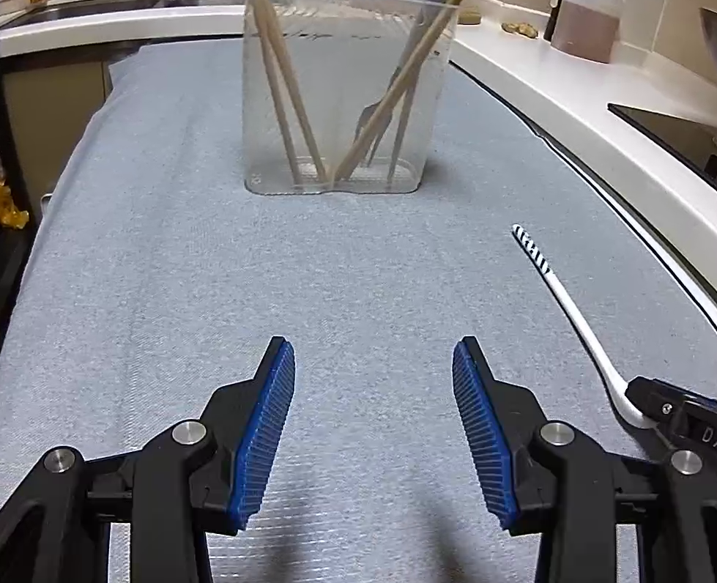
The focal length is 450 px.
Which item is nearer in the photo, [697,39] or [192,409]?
[192,409]

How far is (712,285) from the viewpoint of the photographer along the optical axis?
0.967ft

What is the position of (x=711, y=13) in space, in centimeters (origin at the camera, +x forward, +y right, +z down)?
(33.7, 43.1, -32.0)

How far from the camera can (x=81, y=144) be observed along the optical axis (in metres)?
0.370

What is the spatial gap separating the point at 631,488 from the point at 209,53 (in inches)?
28.10

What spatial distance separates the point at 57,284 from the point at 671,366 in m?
0.394

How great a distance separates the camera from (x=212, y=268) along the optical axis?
0.265 m

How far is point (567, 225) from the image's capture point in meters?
0.347

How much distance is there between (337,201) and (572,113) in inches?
11.24

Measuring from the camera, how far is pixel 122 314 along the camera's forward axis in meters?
0.228

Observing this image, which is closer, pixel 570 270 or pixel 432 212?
pixel 570 270

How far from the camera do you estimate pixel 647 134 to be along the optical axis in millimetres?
420

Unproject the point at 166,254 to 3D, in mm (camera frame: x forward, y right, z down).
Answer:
(269, -123, -21)

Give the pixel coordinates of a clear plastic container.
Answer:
[346,95]

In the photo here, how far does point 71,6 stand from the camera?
2.735 ft

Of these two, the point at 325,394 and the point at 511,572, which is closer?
the point at 511,572

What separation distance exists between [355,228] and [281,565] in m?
0.224

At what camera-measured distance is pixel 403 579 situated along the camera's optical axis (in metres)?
0.151
